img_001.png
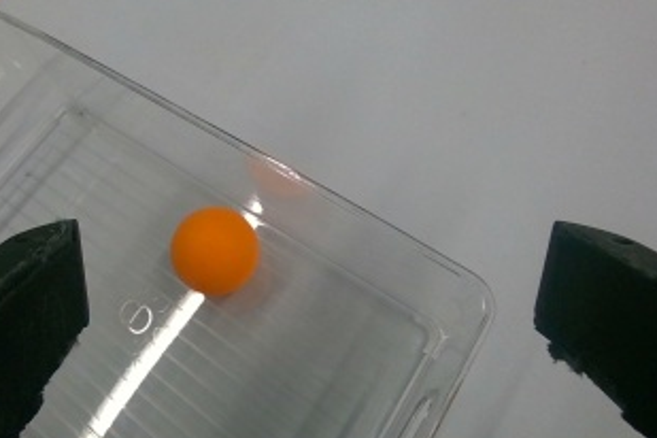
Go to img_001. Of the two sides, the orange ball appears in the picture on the left.
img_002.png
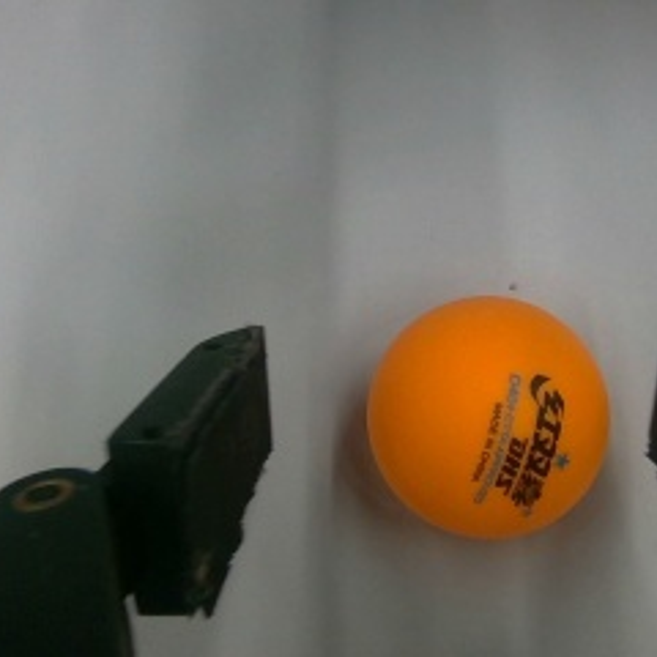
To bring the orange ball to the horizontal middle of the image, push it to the left.
